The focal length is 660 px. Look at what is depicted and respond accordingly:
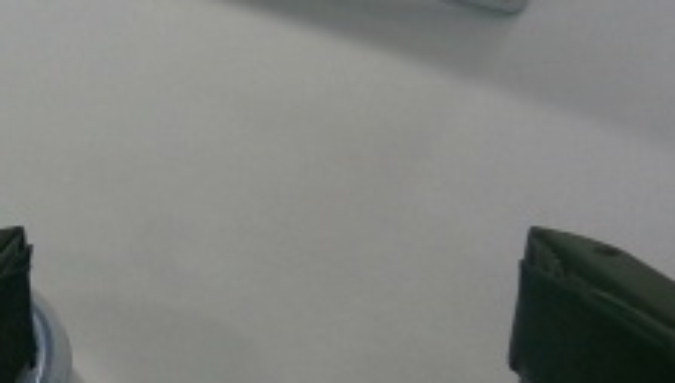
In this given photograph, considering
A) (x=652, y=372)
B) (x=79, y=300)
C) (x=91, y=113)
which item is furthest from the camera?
(x=91, y=113)

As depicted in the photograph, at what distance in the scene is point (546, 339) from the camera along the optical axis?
91mm

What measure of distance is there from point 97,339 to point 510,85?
156 mm

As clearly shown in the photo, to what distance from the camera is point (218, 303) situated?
0.597ft

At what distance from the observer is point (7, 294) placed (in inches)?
3.09

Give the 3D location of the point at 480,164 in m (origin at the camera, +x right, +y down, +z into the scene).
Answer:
(0.043, -0.008, 0.214)

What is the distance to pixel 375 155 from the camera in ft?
0.703

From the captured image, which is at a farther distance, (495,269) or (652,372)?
(495,269)

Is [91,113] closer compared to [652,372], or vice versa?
[652,372]

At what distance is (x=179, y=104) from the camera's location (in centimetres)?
22.4

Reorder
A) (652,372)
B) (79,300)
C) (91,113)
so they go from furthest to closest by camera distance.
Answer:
(91,113)
(79,300)
(652,372)

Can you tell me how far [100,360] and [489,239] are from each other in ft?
0.379

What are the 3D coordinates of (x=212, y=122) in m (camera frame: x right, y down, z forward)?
(-0.043, -0.023, 0.220)

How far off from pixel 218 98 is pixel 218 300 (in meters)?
0.077

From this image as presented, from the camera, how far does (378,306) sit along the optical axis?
0.185 m

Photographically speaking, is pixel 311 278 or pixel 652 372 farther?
pixel 311 278

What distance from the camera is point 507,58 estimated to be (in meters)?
0.241

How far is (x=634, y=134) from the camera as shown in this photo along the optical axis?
0.735ft

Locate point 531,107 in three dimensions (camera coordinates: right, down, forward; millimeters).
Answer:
(61, -27, 229)

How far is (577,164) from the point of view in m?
0.216

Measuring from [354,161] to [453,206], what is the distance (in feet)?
0.109

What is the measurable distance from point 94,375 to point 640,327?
0.138 meters

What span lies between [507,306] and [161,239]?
10.0cm
